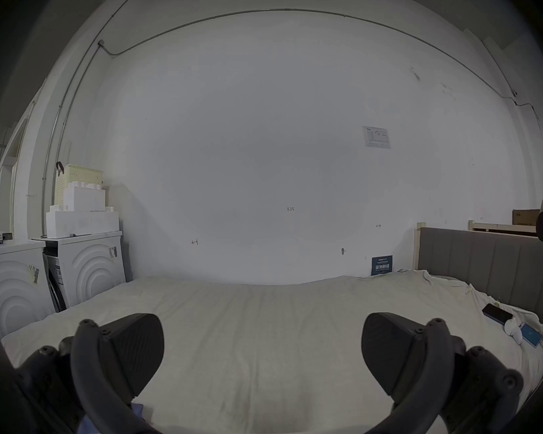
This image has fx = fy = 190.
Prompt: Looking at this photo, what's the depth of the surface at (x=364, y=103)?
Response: The depth is 1159 mm.

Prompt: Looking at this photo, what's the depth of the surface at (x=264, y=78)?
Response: The depth is 1175 mm.

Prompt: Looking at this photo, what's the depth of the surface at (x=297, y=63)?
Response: The depth is 1170 mm.

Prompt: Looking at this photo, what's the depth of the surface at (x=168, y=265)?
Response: The depth is 1184 mm.

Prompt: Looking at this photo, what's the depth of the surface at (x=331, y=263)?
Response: The depth is 1156 mm.

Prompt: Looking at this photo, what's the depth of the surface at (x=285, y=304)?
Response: The depth is 795 mm.

